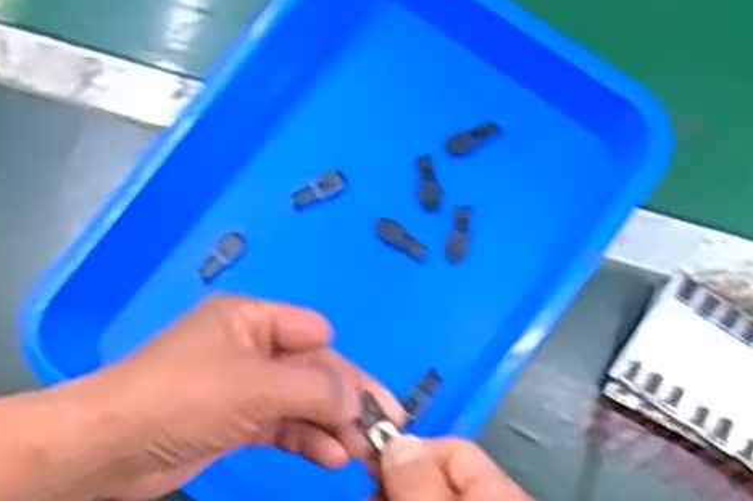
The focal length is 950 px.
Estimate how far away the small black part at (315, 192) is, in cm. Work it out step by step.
Opposite edges: (292, 203), (345, 177)
Actual size: about 3.9 cm
Size in the image = sqrt((345 - 292)^2 + (203 - 177)^2) = 59 px
Distance = focal length * actual size / size in the image = 950 * 3.9 / 59 = 62.8 cm
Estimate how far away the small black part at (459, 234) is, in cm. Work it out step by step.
Opposite edges: (466, 205), (452, 263)
Actual size: about 3.9 cm
Size in the image = sqrt((466 - 452)^2 + (263 - 205)^2) = 60 px
Distance = focal length * actual size / size in the image = 950 * 3.9 / 60 = 61.8 cm
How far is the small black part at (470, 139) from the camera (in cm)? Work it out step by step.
Opposite edges: (446, 152), (499, 125)
Actual size: about 3.9 cm
Size in the image = sqrt((499 - 446)^2 + (152 - 125)^2) = 59 px
Distance = focal length * actual size / size in the image = 950 * 3.9 / 59 = 62.8 cm
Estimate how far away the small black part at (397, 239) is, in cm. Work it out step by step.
Opposite edges: (376, 222), (425, 257)
Actual size: about 3.9 cm
Size in the image = sqrt((425 - 376)^2 + (257 - 222)^2) = 60 px
Distance = focal length * actual size / size in the image = 950 * 3.9 / 60 = 61.8 cm
